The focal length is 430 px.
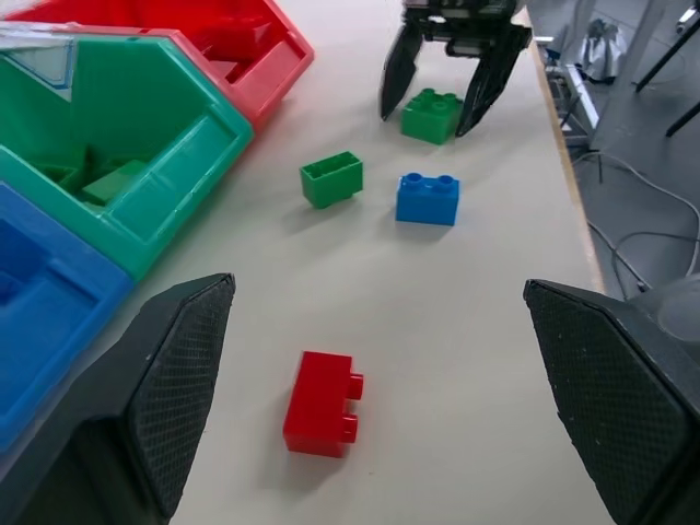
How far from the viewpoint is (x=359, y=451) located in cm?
15.7

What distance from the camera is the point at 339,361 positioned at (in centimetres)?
16.3

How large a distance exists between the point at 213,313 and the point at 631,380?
0.07 meters

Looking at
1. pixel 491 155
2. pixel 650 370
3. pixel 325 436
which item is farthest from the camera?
pixel 491 155

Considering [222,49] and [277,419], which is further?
[222,49]

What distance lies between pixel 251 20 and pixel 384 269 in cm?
23.6

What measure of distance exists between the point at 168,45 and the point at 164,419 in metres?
0.24

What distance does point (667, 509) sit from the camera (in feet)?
0.20

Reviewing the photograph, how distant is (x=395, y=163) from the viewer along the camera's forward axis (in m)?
0.28

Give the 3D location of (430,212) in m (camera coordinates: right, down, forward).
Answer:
(0.044, -0.028, 0.237)

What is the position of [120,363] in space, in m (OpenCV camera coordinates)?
(-0.033, 0.014, 0.062)

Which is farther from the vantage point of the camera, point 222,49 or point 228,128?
point 222,49

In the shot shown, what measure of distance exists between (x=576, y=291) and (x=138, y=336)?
8.3 centimetres

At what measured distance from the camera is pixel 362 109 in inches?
13.30

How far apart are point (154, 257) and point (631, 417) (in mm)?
187

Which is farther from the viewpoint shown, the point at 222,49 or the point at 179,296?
the point at 222,49

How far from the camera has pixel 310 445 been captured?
0.15 meters

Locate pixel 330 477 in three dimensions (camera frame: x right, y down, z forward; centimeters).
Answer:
(-0.7, 7.5, 15.2)

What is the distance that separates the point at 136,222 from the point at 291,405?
0.356ft

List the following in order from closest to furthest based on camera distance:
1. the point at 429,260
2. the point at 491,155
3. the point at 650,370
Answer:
the point at 650,370
the point at 429,260
the point at 491,155

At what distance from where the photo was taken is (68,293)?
16.3 centimetres

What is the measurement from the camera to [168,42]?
0.24 m

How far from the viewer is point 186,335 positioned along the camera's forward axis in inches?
2.86
